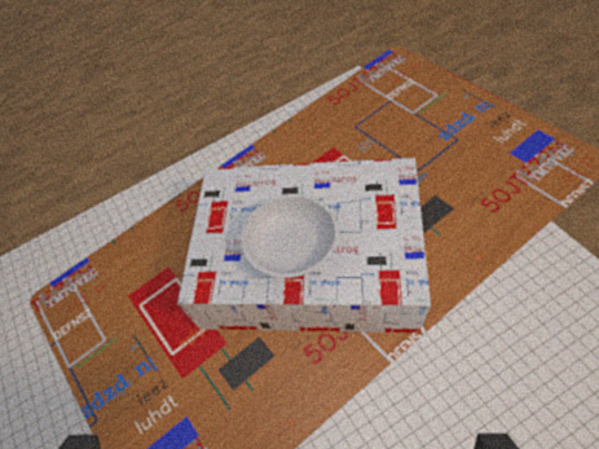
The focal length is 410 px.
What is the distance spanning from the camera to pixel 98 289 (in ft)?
1.35

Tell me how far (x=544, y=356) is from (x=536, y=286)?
63 mm

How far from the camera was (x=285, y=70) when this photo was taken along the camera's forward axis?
1738 mm

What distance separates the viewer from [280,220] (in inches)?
13.93

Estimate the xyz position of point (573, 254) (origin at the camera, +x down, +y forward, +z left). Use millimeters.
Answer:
(28, 379, -243)

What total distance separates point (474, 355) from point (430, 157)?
217 millimetres

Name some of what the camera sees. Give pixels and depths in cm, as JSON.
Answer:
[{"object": "box", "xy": [340, 290], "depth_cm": 31.6}, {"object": "bowl", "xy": [290, 236], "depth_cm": 34.5}]

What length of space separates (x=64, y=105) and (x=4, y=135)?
0.27 meters

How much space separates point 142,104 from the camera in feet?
5.69

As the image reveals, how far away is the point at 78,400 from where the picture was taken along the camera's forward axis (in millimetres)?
347

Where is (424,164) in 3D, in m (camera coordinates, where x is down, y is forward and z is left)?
(-0.061, 0.456, -0.132)

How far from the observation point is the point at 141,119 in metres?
1.68

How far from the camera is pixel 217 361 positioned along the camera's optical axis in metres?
0.35

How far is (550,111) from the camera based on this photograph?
1439 millimetres
